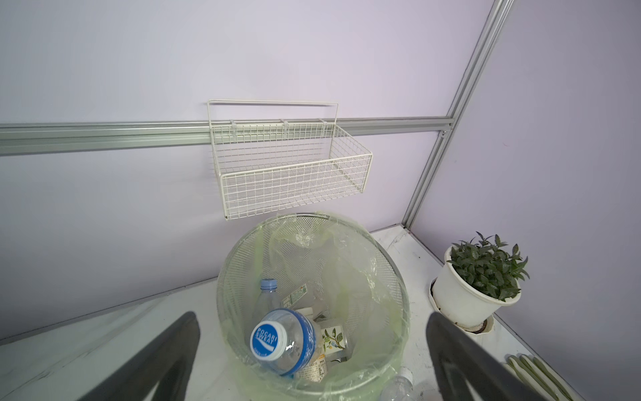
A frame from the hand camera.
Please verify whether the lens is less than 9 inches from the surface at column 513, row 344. No
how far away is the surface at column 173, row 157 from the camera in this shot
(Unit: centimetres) ~42.6 centimetres
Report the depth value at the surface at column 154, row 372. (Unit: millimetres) ~69 millimetres
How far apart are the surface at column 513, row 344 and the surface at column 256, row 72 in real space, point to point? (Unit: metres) ~0.851 metres
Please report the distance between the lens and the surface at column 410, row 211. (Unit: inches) ~35.4 inches
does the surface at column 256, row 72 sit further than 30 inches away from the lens No
